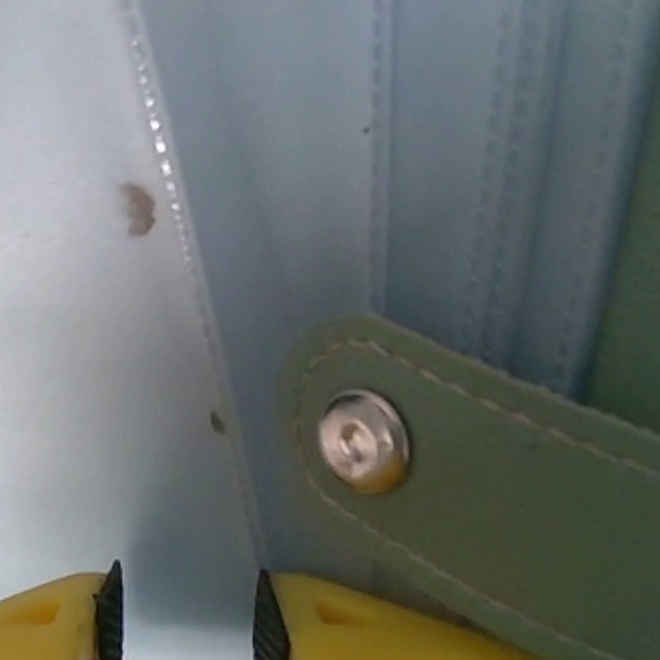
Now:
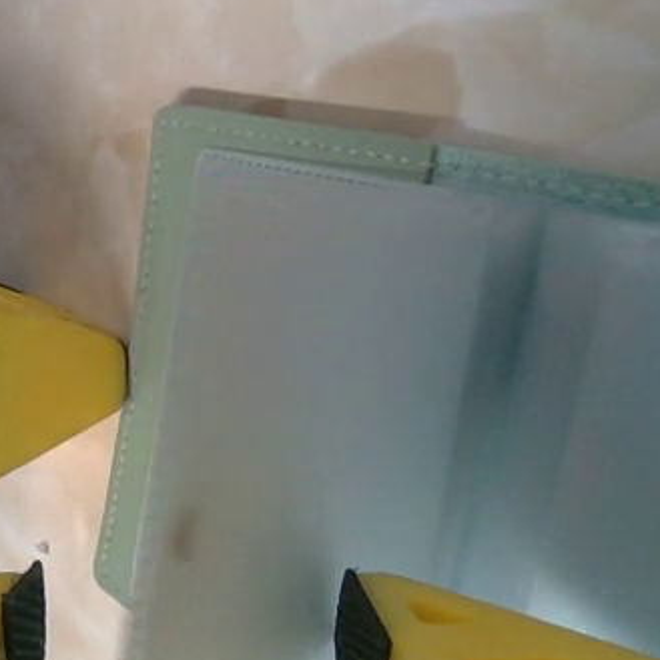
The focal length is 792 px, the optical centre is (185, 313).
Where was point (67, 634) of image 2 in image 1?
out of view
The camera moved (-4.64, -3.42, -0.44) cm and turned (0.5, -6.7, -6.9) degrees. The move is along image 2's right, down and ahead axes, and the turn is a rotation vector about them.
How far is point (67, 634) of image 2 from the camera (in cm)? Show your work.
Same point in image 1: out of view, so can't triangulate
Estimated depth: about 19.5 cm
